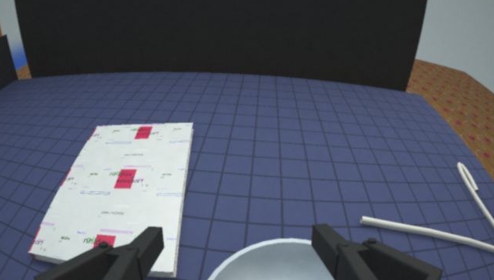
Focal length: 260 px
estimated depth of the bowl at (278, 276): 0.164 m
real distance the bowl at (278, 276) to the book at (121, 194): 0.156 m
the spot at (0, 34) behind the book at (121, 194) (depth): 0.463 m
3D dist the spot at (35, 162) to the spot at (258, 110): 0.323 m
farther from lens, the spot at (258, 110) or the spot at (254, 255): the spot at (258, 110)
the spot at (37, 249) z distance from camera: 0.152 m
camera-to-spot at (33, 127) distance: 0.320 m
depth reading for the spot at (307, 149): 0.300 m
